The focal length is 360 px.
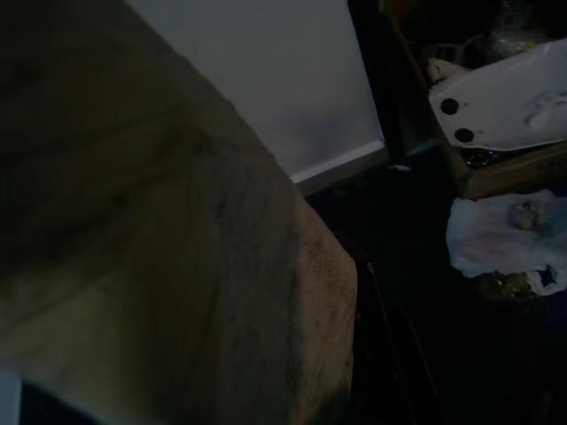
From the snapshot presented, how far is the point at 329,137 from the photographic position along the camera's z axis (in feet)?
2.224

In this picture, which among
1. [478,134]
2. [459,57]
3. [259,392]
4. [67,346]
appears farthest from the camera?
[459,57]

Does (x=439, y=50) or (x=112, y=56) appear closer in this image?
(x=112, y=56)

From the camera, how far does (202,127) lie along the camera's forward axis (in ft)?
0.238

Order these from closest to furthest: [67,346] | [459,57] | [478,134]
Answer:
[67,346] < [478,134] < [459,57]

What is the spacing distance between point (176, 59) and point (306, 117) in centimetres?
55.1

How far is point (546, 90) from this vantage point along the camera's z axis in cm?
59.2

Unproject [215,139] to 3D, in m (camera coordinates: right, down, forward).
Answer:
(-0.014, -0.015, 0.075)

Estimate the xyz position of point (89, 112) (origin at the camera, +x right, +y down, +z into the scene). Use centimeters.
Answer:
(-3.1, -1.5, 5.7)

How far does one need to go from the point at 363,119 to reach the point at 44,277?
2.121ft

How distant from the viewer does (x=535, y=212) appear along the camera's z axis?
0.646 meters

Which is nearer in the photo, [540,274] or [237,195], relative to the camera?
[237,195]

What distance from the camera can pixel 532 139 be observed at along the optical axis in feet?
1.853

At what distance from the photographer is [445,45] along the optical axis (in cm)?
72.5

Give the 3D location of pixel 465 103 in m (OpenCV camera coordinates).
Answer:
(0.307, -0.181, 0.604)

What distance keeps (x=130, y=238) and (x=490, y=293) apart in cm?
71.6

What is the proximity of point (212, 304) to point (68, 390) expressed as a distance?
2.6 centimetres

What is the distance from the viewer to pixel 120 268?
0.057 metres

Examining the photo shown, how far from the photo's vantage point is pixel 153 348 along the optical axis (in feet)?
0.197

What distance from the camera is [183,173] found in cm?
6.9

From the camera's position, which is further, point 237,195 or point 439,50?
point 439,50
